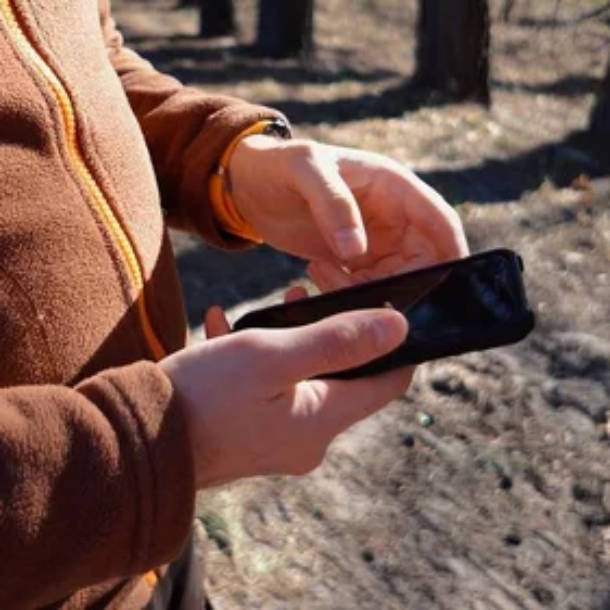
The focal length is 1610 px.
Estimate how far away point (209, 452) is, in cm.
65.8
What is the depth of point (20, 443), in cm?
62.9
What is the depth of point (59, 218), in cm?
70.3
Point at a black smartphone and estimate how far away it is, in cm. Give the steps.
Pixel: (428, 309)
Opposite edges: (233, 328), (528, 300)
Span in pixels = √((528 - 233)² + (328 - 300)²) = 296 px
Actual span ≈ 14.0 cm
Distance from the camera = focal length · actual span / span in pixels = 1610 · 14.0 / 296 = 76.1 cm
